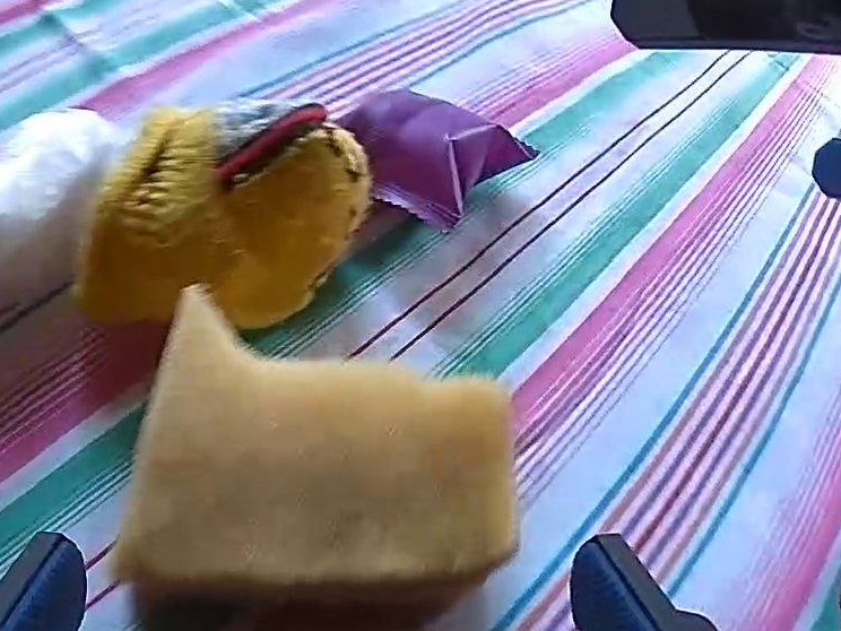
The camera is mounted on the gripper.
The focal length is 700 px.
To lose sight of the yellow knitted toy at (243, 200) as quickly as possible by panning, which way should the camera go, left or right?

right

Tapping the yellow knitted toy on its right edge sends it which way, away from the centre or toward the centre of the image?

away from the centre

